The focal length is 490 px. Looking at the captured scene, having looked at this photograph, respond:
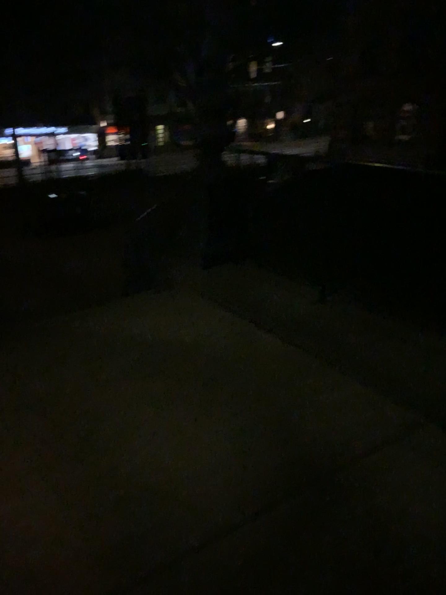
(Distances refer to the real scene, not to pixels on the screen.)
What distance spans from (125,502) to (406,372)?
166 centimetres

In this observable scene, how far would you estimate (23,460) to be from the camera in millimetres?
2270

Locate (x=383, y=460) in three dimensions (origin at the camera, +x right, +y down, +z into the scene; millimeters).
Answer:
(735, 771, 2256)

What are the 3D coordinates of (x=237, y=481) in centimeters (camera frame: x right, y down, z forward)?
(6, 82, 214)

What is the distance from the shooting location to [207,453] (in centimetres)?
231

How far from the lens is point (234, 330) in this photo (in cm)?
360

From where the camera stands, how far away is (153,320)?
3.80 metres

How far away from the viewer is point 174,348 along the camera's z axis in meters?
3.35

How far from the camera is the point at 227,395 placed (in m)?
2.79

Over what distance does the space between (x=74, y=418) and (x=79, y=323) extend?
133 cm

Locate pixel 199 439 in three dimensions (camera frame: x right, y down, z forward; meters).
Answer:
(-0.11, 0.72, 2.41)

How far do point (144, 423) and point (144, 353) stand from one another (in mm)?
809

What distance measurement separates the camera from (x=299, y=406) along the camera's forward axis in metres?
2.67

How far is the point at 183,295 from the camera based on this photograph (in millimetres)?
4258

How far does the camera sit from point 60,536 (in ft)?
6.13

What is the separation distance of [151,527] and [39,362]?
1620mm
